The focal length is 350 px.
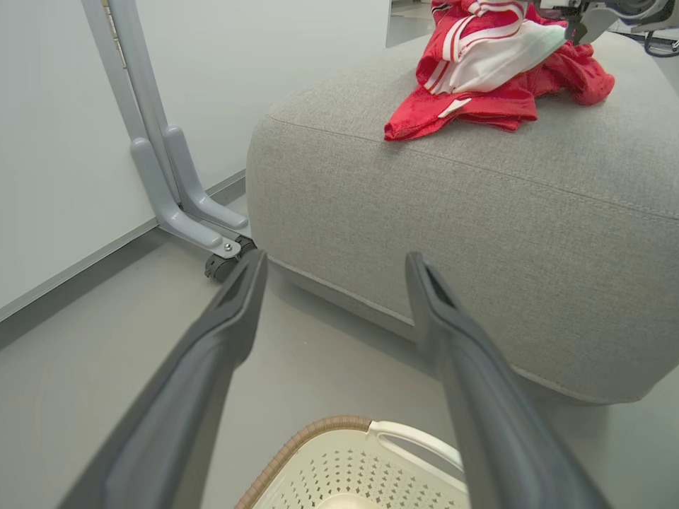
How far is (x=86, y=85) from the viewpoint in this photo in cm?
48.6

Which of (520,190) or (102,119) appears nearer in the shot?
(520,190)

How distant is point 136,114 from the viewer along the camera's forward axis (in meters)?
0.57

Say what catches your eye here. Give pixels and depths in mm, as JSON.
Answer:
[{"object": "grey seat", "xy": [509, 247], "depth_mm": 333}]

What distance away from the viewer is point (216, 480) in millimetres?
411

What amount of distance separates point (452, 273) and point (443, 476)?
0.623 ft

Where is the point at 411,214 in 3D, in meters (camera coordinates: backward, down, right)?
(-0.365, -0.043, 0.076)

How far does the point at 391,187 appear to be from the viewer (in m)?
0.37

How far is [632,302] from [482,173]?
6.85 inches

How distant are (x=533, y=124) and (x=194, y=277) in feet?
1.95

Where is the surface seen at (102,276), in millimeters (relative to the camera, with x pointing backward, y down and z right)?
(-647, 42, -460)

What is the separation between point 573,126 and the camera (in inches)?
13.68

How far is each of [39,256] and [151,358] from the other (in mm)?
241

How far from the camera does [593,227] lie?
303mm

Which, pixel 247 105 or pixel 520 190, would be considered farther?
pixel 247 105

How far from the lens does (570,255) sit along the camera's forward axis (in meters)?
0.31

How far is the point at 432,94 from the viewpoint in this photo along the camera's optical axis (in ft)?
1.22

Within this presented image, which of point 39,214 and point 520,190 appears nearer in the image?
point 520,190
